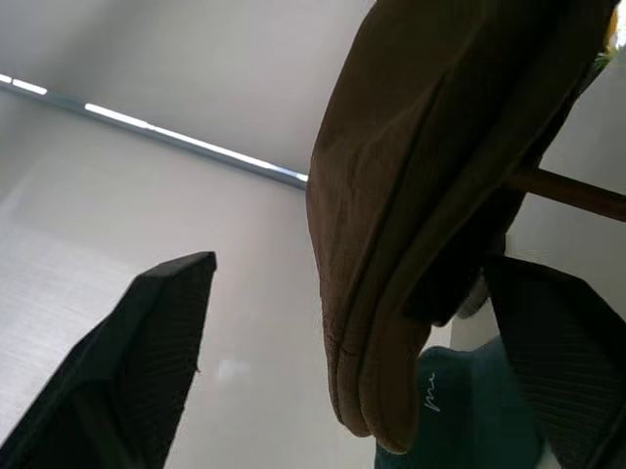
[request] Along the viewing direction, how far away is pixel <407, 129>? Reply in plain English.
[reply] It's roughly 0.069 meters from the lens.
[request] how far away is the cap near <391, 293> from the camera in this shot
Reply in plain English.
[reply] It's roughly 0.079 meters from the lens.
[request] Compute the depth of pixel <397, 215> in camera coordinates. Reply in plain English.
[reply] That's 0.072 meters.
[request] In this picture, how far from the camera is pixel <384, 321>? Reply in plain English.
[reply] Pixel <384, 321> sits about 0.084 meters away.
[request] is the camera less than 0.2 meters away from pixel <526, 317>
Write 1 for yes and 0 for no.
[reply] 1
